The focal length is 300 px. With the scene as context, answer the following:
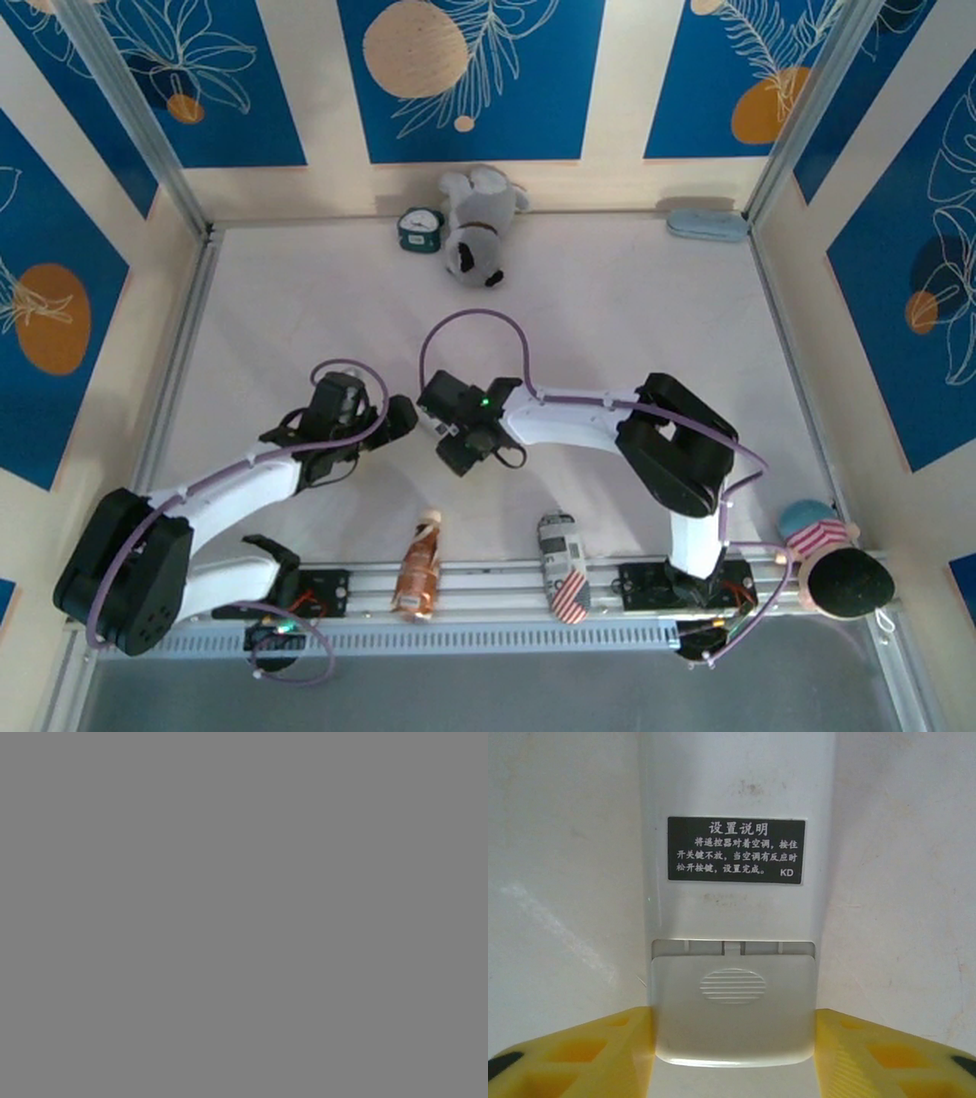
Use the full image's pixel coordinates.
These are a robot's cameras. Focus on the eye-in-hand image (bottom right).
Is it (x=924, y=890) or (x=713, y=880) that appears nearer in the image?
(x=713, y=880)

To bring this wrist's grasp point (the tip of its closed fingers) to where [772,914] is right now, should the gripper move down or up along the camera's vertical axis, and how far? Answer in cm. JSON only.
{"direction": "up", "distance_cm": 3.4}

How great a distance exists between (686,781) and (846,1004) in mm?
93

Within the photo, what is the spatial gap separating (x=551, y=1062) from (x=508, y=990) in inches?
2.26

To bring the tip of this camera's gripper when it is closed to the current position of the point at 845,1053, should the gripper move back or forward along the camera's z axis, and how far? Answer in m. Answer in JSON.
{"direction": "back", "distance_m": 0.025}

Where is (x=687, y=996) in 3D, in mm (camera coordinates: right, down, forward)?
(-12, 23, 86)

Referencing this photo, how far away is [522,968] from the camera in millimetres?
101

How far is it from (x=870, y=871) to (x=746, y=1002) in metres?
0.062

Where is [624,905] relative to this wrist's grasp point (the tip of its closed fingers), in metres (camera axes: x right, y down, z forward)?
(-0.037, -0.037, 0.006)

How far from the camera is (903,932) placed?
10.8 centimetres

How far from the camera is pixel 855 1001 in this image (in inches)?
4.37

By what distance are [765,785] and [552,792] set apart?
6.7 cm

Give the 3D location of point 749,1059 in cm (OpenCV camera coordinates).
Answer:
(0.6, 4.4, 9.0)

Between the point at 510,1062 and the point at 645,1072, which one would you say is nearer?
the point at 510,1062

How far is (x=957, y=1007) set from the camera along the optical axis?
11.4 cm

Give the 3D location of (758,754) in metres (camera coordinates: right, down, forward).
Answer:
(0.007, -0.041, 0.077)

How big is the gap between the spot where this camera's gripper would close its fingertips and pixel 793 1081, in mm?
44

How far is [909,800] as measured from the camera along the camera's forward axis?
3.95 inches

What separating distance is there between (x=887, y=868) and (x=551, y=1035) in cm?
11.2

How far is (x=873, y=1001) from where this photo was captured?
0.111 metres

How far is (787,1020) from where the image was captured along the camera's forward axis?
89 mm

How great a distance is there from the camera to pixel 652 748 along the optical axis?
0.251 ft

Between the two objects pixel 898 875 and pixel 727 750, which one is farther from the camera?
pixel 898 875

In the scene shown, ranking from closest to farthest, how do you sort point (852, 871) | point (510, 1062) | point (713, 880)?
point (510, 1062) → point (713, 880) → point (852, 871)

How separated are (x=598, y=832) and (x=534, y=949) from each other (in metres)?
0.045

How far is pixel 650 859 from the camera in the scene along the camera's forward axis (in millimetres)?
81

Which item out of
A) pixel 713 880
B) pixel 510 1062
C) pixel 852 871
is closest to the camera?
pixel 510 1062
